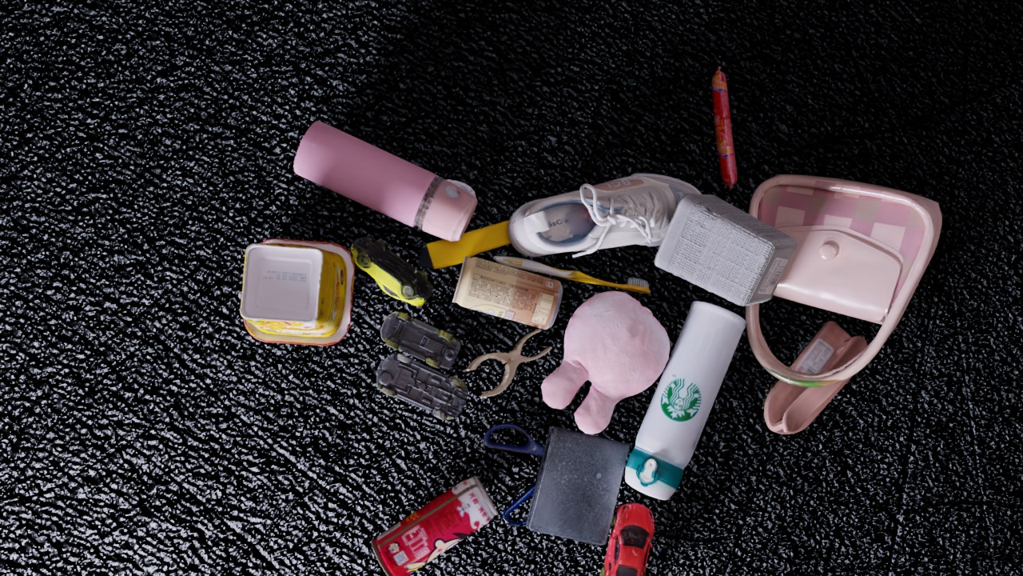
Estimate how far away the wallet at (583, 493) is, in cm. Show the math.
Edge pixels: (589, 435), (565, 538)
Real span parallel to the image plane ≈ 12.1 cm
Span in pixels = √((589 - 565)² + (538 - 435)²) = 106 px
Focal length ≈ 730 px
Depth = focal length × real span / span in pixels = 730 × 12.1 / 106 = 83.3 cm
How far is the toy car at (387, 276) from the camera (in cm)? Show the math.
Edge pixels: (352, 243), (426, 300)
Real span parallel to the image plane ≈ 10.5 cm
Span in pixels = √((426 - 352)² + (300 - 243)²) = 93 px
Depth = focal length × real span / span in pixels = 730 × 10.5 / 93 = 82.4 cm
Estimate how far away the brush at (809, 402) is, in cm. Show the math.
Edge pixels: (849, 334), (771, 430)
Real span parallel to the image plane ≈ 14.4 cm
Span in pixels = √((849 - 771)² + (430 - 334)²) = 124 px
Depth = focal length × real span / span in pixels = 730 × 14.4 / 124 = 84.8 cm
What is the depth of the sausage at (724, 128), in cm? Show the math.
Edge pixels: (716, 69), (730, 188)
Real span parallel to the image plane ≈ 14.7 cm
Span in pixels = √((730 - 716)² + (188 - 69)²) = 120 px
Depth = focal length × real span / span in pixels = 730 × 14.7 / 120 = 89.4 cm
